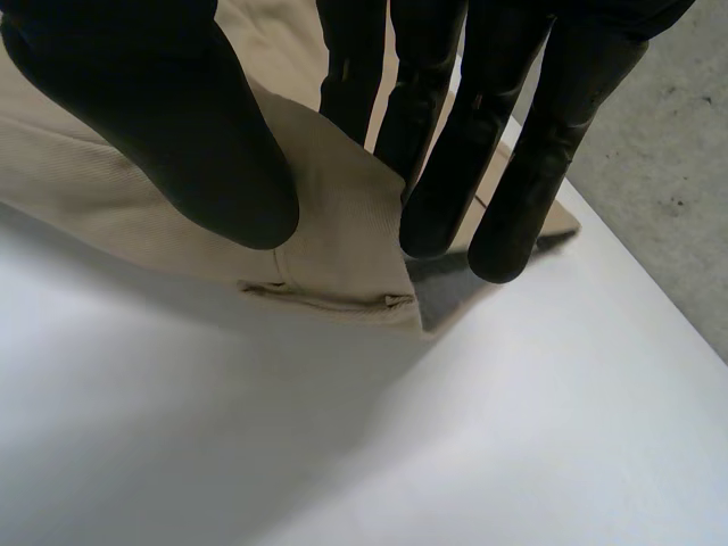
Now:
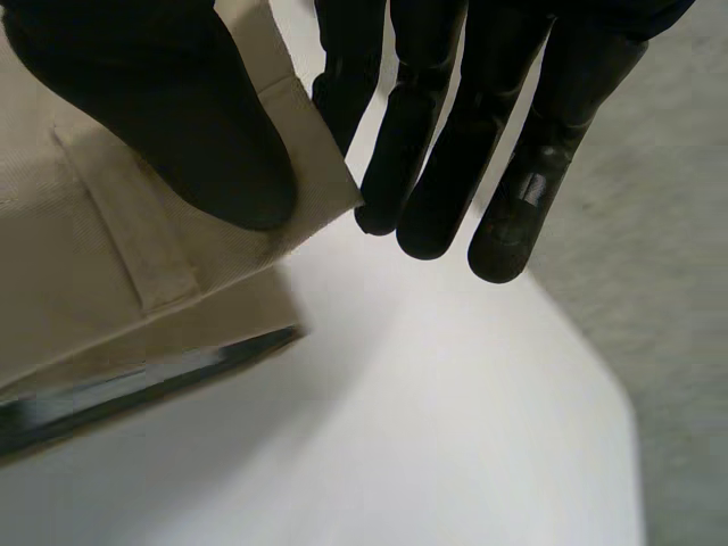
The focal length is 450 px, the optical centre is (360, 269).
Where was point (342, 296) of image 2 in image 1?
[562, 390]
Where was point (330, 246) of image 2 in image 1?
[545, 336]
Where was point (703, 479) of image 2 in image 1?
out of view
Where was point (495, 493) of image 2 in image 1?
out of view
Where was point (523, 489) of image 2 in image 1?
out of view
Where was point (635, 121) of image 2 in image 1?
out of view
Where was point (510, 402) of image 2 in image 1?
out of view
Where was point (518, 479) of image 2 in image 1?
out of view
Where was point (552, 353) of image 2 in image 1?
out of view
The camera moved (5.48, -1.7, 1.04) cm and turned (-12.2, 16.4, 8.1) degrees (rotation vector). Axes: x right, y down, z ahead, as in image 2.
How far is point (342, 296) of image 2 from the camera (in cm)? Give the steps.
Match in image 1: (562, 390)
Lens distortion: small
Without the rotation = (562, 390) rotated by (12.2, -16.4, -8.1) degrees = (425, 268)
Shift in x = 425 - 342 = 83 px
Pixels from centre = 425 - 360 = 65 px
Depth = (focal length * move right - pixels from centre * move ahead) / shift = (450 * 5.48 - 65 * 1.04) / 83 = (2466 - 67.6) / 83 = 2398.4 / 83 = 28.9 cm
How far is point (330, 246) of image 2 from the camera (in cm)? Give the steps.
Match in image 1: (545, 336)
Lens distortion: small
Without the rotation = (545, 336) rotated by (12.2, -16.4, -8.1) degrees = (407, 222)
Shift in x = 407 - 330 = 77 px
Pixels from centre = 407 - 360 = 47 px
Depth = (focal length * move right - pixels from centre * move ahead) / shift = (450 * 5.48 - 47 * 1.04) / 77 = (2466 - 48.88) / 77 = 2417.12 / 77 = 31.4 cm
